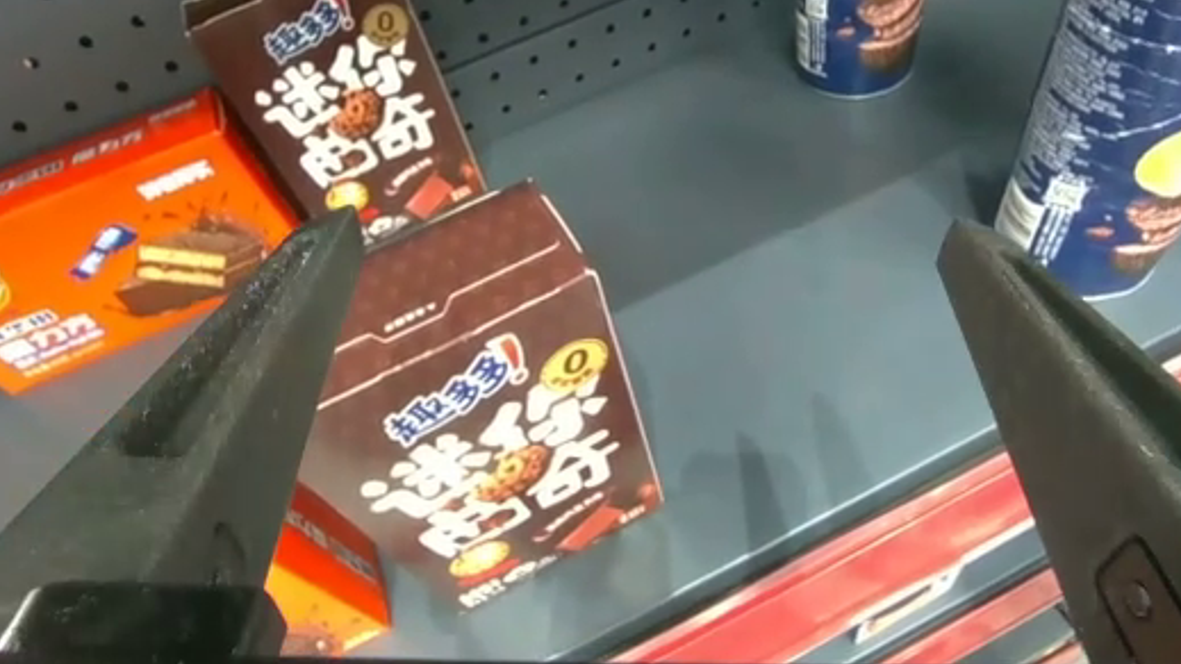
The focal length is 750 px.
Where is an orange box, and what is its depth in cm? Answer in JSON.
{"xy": [58, 260], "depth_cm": 35.7}
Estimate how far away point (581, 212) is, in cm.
41.6
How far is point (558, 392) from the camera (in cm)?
21.2
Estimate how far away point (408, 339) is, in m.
0.178
